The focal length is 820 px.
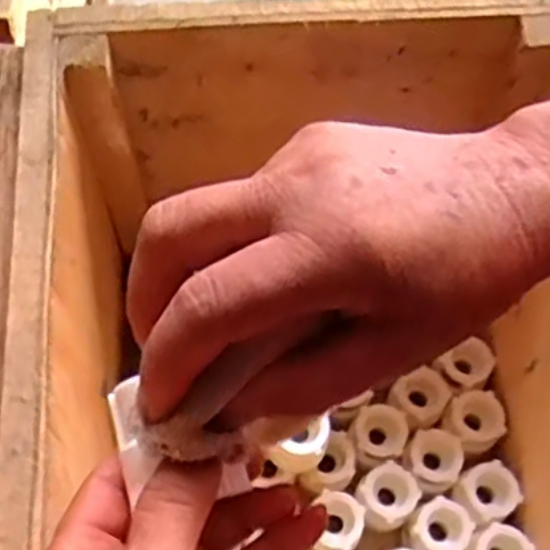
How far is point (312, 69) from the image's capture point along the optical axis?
49.0 centimetres

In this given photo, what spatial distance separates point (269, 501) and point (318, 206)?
0.393 feet

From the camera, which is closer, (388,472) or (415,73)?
(415,73)

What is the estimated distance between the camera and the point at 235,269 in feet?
0.726

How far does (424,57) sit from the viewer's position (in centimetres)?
48.5

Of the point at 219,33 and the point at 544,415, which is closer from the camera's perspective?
the point at 219,33

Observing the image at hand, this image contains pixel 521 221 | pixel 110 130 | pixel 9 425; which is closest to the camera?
pixel 521 221

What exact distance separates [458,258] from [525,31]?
276 millimetres

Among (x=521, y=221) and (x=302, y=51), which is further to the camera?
(x=302, y=51)

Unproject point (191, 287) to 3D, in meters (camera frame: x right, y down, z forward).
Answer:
(-0.023, 0.003, 0.223)

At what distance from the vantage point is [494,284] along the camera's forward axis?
9.48 inches

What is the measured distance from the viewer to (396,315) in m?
0.233

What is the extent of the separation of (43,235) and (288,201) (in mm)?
199

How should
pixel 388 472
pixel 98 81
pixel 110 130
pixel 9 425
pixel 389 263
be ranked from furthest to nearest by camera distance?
pixel 388 472 > pixel 110 130 > pixel 98 81 > pixel 9 425 > pixel 389 263

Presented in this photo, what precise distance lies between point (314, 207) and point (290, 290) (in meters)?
0.024

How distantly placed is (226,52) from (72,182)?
117mm

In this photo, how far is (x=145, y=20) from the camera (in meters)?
0.444

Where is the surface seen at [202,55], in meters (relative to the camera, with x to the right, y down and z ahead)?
(-0.042, -0.127, 0.471)

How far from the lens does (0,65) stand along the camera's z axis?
0.441 m

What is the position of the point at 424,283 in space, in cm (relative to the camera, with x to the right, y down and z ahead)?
(4.1, 0.2, 22.8)

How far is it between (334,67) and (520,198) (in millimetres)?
267

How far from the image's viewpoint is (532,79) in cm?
46.8

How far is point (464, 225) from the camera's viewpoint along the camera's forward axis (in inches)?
9.23
